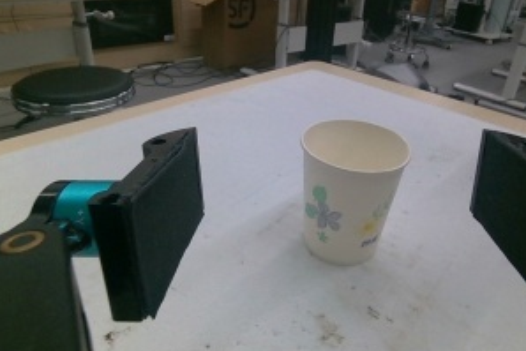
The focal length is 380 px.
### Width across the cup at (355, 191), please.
Around 5.6 cm

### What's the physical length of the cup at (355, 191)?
Around 9.8 cm

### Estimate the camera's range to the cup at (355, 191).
Around 22.2 cm

